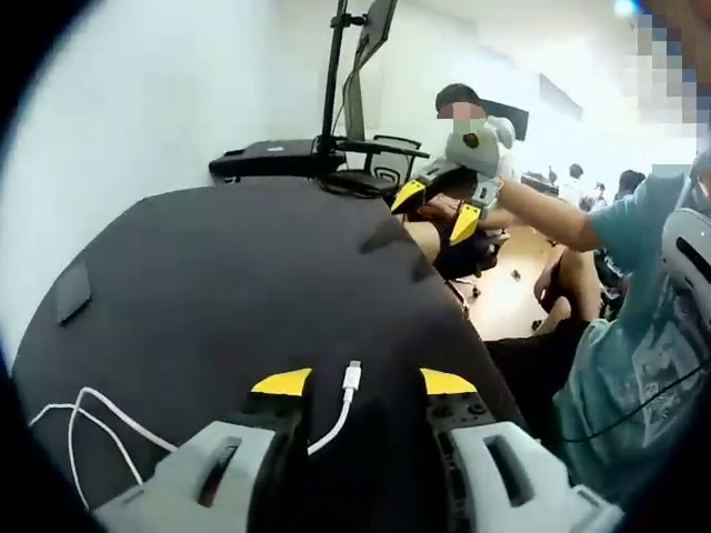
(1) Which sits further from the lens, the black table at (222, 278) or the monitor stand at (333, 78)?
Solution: the monitor stand
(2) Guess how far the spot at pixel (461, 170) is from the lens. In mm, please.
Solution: 275 mm
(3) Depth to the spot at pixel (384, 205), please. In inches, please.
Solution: 18.0 in
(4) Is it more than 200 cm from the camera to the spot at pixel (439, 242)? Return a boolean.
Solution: false
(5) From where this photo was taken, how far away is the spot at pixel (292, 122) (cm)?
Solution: 179.4 cm
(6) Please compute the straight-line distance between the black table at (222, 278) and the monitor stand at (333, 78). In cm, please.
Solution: 79.3 cm
